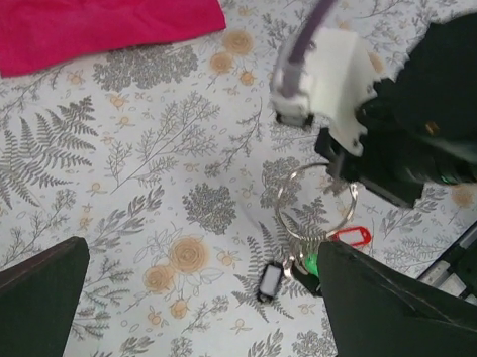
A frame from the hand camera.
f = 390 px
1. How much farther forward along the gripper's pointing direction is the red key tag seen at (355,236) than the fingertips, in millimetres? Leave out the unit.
178
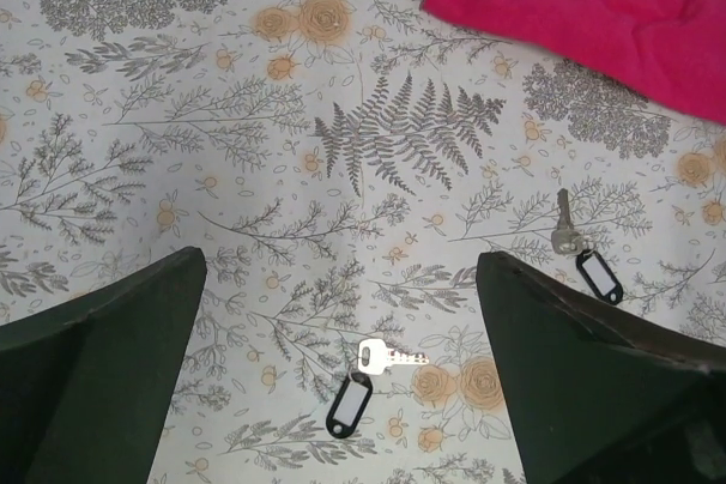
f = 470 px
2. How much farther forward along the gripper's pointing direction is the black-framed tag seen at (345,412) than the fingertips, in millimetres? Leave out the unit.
17
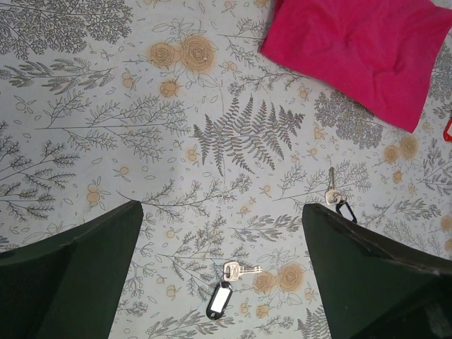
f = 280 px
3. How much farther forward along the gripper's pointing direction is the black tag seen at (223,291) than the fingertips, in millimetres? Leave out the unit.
23
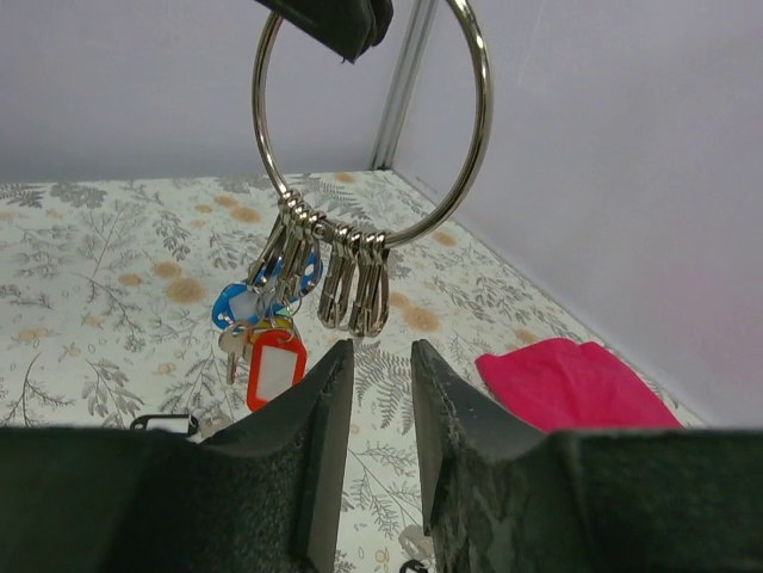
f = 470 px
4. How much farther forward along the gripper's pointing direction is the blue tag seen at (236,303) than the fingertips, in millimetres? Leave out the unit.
25
